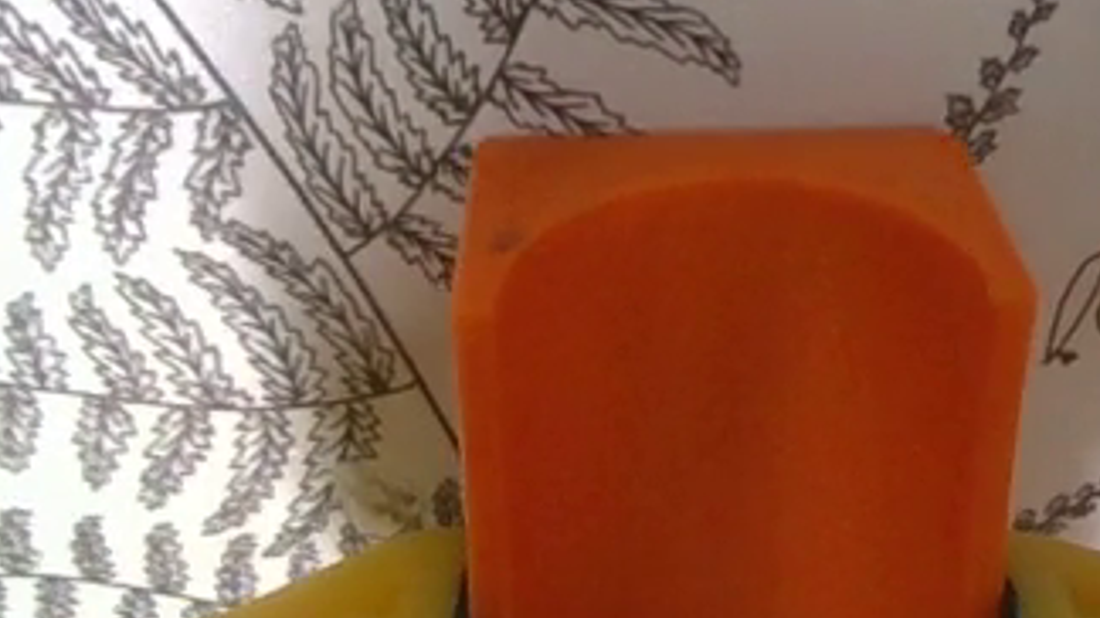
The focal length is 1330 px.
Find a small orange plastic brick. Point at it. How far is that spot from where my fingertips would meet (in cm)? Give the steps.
Where the fingertips would meet: pixel (733, 601), depth: about 9.4 cm
Small orange plastic brick: pixel (745, 344), depth: about 8.0 cm
Forward = object depth - fingertip depth = 8.0 - 9.4 = -1.4 cm
Right of the fingertips: about 0.0 cm
Down from the fingertips: about -2.1 cm
Straight-line distance = sqrt(forward^2 + right^2 + down^2) = sqrt((-1.4)^2 + 0.0^2 + (-2.1)^2) = 2.5 cm
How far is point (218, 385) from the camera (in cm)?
9.1
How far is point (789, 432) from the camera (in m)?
0.081
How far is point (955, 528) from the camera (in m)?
0.081
